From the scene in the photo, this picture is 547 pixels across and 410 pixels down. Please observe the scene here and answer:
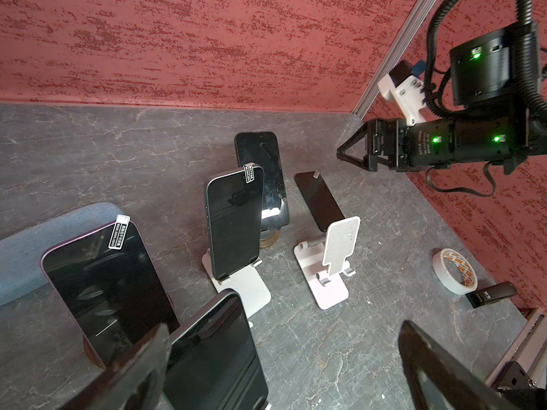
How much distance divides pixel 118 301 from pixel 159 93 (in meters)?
0.466

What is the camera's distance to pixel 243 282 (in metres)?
0.358

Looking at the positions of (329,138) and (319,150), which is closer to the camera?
(319,150)

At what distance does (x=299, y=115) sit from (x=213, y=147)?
0.315 m

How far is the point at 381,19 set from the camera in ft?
2.023

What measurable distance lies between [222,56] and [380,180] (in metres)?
0.499

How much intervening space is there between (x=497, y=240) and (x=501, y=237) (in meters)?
0.012

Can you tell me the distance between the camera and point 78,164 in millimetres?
397

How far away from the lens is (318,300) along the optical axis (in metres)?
0.376

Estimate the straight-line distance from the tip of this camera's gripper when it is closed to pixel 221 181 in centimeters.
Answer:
17.1

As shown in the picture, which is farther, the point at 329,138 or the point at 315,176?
the point at 329,138

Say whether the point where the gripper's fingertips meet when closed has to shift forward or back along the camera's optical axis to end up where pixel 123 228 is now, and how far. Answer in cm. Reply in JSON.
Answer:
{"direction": "forward", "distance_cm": 13.3}

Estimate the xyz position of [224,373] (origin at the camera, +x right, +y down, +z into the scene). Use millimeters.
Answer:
(-40, 129, 192)

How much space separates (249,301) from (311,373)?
12.6 centimetres

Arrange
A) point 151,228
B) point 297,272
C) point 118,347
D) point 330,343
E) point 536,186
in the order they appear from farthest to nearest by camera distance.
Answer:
1. point 536,186
2. point 297,272
3. point 151,228
4. point 330,343
5. point 118,347

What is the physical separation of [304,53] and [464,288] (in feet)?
2.099

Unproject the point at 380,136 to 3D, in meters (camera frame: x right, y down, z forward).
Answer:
(0.149, -0.090, 0.314)

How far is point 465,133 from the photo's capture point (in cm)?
25.7

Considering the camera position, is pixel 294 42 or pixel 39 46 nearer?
pixel 39 46

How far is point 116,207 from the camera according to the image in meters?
0.343

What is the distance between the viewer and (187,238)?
38.0 centimetres

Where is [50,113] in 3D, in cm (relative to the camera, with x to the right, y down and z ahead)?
(-40.4, -15.6, 43.8)

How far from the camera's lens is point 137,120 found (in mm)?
491

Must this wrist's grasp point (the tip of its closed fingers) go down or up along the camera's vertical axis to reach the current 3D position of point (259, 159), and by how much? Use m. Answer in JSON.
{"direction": "up", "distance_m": 0.118}

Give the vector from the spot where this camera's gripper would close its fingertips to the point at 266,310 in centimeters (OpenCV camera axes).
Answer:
(-1.4, 9.9, 25.6)

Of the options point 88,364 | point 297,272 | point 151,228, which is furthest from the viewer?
point 297,272

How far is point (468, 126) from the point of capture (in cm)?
25.5
